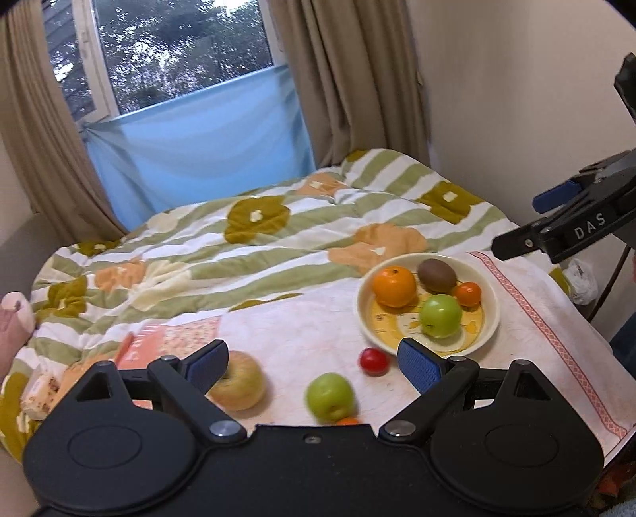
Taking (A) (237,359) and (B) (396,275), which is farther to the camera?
(B) (396,275)

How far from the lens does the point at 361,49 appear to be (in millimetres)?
1014

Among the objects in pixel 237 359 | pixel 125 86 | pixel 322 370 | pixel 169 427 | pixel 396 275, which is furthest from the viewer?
pixel 125 86

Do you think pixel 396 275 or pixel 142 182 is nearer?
pixel 396 275

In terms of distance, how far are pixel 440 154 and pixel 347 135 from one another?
1.694 ft

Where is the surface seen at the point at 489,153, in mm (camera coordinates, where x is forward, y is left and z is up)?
(975, -724, 502)

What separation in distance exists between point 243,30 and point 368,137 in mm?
862

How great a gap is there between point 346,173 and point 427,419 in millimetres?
1321

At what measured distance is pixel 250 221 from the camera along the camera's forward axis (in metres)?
1.03

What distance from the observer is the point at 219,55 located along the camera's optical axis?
1.12 m

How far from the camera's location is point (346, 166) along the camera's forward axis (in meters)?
1.28

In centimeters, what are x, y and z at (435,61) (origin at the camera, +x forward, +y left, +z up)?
(100.1, -56.1, 97.8)

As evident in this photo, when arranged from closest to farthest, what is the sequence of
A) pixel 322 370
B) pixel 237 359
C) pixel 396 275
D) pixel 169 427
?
1. pixel 169 427
2. pixel 237 359
3. pixel 322 370
4. pixel 396 275

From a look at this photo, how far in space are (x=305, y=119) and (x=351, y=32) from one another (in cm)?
48.7

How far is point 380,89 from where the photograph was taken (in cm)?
119.0

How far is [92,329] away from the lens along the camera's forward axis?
0.80m

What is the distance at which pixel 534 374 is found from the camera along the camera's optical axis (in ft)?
0.24

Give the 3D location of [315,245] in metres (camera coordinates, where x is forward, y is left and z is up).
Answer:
(0.897, -0.009, 0.095)

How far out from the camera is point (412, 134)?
53.72 inches

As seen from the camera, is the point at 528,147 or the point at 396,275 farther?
the point at 528,147

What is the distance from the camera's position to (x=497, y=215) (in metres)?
0.75

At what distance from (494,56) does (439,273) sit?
949 millimetres

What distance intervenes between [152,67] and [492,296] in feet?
5.51
